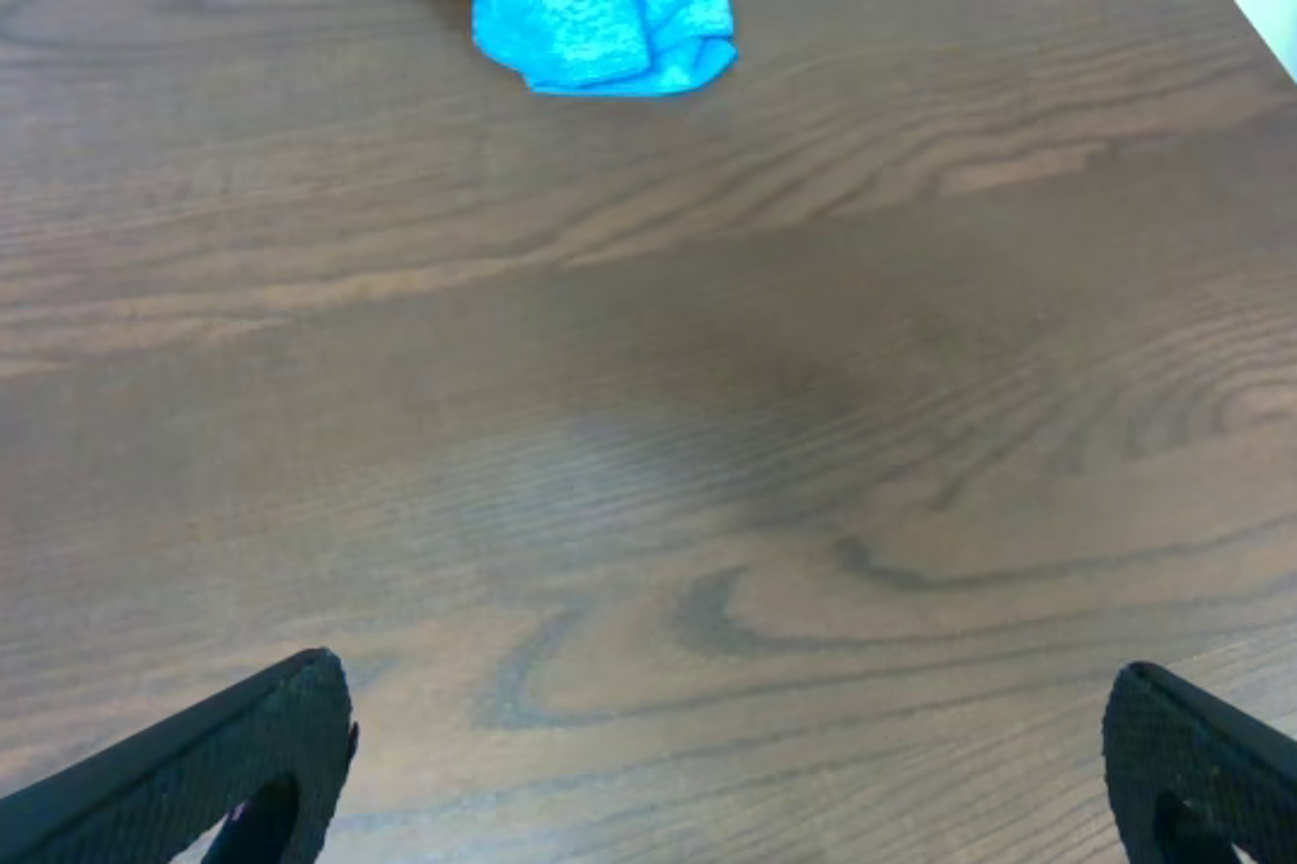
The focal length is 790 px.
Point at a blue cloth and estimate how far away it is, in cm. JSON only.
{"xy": [591, 47], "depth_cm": 44.5}
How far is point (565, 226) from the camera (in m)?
0.43
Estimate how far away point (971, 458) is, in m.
0.39
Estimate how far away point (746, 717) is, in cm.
33.9
